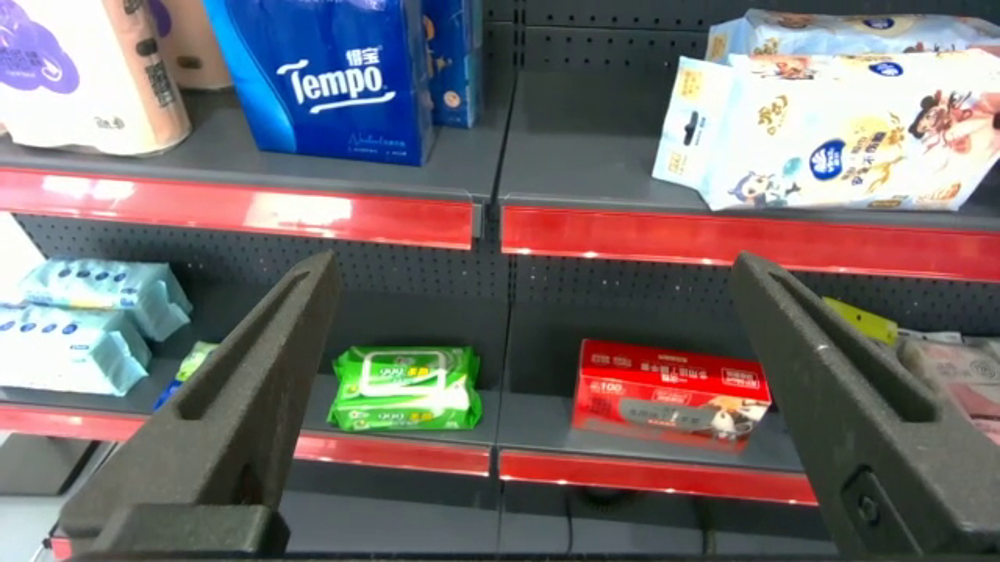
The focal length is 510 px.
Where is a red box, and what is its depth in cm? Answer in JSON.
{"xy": [678, 397], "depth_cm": 63.6}
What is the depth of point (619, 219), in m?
0.42
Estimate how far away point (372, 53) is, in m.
0.39
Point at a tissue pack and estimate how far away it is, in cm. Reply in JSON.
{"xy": [324, 56], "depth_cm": 39.6}
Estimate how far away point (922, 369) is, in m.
0.77
